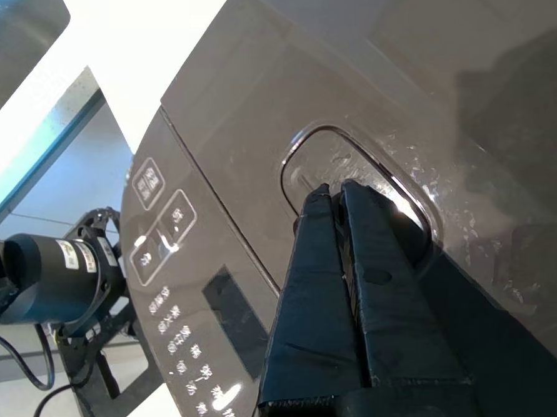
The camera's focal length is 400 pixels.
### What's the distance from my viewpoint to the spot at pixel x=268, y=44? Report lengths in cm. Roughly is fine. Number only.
18

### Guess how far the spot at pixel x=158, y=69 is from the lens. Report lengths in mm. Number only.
494

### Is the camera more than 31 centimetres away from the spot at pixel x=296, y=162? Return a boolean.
False

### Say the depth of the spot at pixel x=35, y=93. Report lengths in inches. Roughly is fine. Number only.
29

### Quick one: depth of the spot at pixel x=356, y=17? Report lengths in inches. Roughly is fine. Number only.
6

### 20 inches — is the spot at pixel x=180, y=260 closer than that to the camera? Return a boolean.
True

